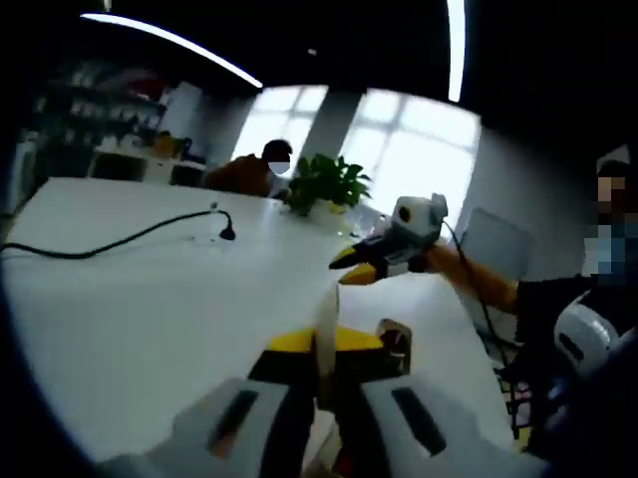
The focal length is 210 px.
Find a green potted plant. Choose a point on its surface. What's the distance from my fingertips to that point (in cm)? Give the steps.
Where the fingertips would meet: pixel (320, 317), depth ≈ 12.4 cm
Green potted plant: pixel (329, 181), depth ≈ 99.6 cm
Ahead = object depth − fingertip depth = 99.6 − 12.4 = 87.2 cm
Right of the fingertips ≈ 2.5 cm
Down from the fingertips ≈ -31.8 cm
Straight-line distance = √(ahead² + right² + down²) = √(87.2² + 2.5² + (-31.8)²) = 92.9 cm
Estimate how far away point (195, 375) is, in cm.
11.6
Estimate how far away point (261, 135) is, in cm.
333.1
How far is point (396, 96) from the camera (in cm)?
234.4
